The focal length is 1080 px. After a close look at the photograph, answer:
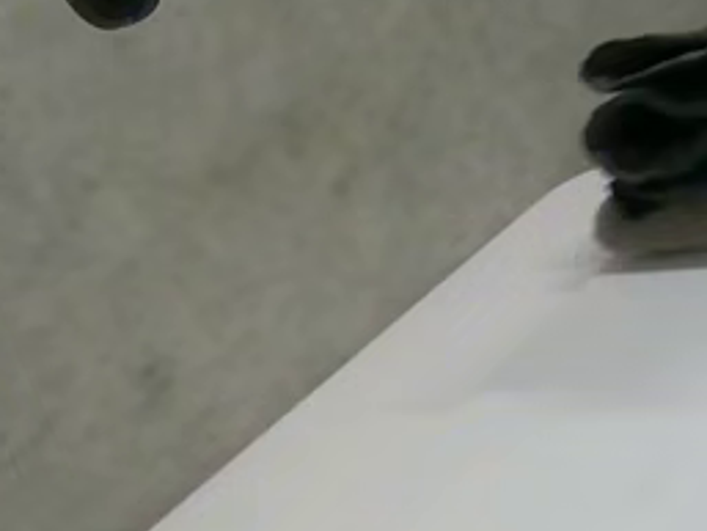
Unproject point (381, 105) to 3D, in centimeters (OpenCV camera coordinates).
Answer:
(2.3, -12.2, 83.8)

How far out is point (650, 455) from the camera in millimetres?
451

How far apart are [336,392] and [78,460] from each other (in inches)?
6.57

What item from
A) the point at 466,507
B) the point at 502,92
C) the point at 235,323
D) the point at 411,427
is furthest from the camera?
the point at 502,92

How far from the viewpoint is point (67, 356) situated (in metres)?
0.663

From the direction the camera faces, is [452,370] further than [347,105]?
No

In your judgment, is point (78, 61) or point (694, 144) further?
point (78, 61)

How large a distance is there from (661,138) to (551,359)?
0.452 feet

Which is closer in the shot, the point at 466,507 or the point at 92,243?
the point at 466,507

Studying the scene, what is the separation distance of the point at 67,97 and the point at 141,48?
63 mm

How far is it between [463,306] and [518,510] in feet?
1.016

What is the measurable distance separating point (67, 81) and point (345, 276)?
0.232 m

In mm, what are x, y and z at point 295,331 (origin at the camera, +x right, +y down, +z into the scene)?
(-38, 46, 765)

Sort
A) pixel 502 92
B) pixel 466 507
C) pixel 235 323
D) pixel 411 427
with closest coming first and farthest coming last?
pixel 466 507, pixel 411 427, pixel 235 323, pixel 502 92

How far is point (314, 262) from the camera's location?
2.564 feet

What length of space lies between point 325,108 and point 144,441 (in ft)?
0.893

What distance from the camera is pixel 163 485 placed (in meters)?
0.690

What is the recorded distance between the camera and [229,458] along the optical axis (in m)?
0.720

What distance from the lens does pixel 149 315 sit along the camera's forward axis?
69.9 centimetres

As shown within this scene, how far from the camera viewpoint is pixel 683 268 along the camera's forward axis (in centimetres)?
61.7

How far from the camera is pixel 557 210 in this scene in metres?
0.883

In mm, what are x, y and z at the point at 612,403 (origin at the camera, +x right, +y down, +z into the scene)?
(125, 67, 511)

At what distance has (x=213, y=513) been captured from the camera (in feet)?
2.124
